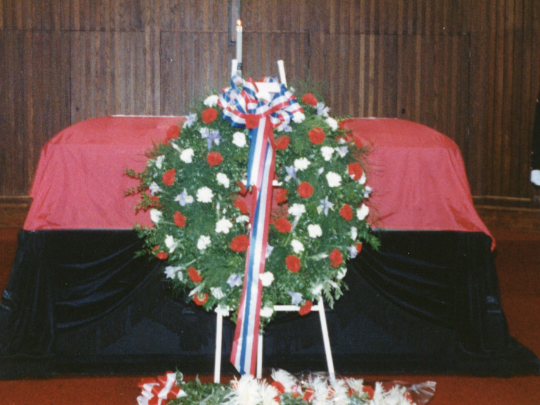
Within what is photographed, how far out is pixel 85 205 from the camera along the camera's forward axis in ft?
9.92

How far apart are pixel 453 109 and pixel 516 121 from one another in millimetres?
651

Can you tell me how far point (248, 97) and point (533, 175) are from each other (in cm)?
295

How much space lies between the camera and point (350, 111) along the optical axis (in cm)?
700

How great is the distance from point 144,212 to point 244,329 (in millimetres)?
915

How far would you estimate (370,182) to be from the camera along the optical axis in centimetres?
308

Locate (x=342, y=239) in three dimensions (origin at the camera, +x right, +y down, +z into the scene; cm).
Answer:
(28, 14, 246)

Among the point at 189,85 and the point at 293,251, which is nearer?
the point at 293,251

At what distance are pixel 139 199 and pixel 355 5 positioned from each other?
15.4ft

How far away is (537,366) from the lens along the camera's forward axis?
3.12m

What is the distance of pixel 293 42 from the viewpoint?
6.94 meters

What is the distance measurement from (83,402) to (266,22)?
507 centimetres

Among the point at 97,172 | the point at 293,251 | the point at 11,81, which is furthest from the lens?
the point at 11,81

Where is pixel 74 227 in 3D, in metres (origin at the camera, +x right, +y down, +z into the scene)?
(-0.91, 0.12, 3.02)

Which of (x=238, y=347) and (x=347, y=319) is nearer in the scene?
(x=238, y=347)

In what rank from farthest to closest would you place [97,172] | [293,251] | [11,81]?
1. [11,81]
2. [97,172]
3. [293,251]

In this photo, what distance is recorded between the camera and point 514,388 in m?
2.96

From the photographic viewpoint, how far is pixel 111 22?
6803 millimetres

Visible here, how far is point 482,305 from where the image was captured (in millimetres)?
3162

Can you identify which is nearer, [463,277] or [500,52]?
[463,277]

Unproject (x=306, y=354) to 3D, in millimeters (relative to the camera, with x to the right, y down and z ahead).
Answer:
(178, 755, 3211)

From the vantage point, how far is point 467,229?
3.12 meters

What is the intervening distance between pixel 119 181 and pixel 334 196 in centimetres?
111
